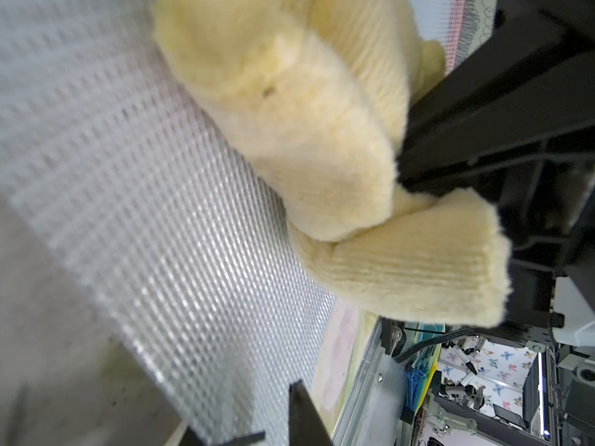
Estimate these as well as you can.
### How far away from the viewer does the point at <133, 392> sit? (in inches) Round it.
about 3 inches

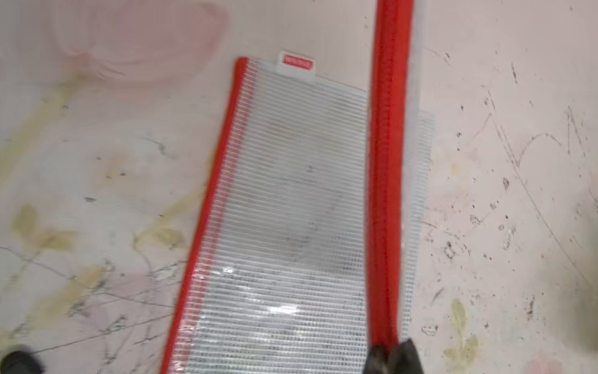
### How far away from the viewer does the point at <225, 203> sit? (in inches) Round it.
about 12 inches

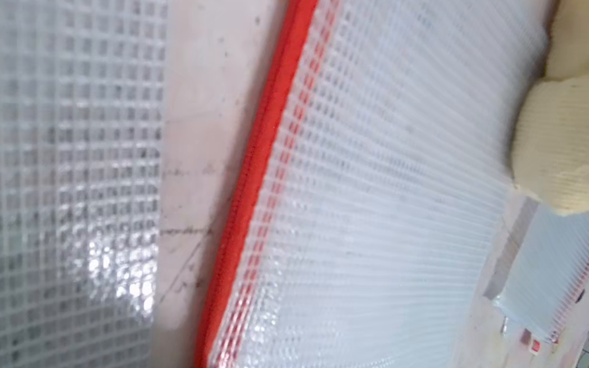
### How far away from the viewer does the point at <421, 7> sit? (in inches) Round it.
about 5 inches

